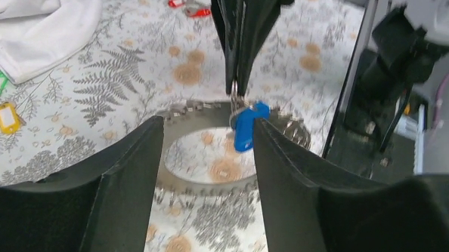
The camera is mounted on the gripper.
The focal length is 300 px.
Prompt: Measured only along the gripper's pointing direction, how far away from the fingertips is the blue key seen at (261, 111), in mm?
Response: Around 22 mm forward.

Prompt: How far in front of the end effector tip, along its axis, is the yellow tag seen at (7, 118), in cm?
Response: About 13.5 cm, forward only.

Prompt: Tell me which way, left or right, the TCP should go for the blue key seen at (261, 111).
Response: It's right for the blue key seen at (261, 111).

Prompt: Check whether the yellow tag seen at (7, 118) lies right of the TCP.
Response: nope

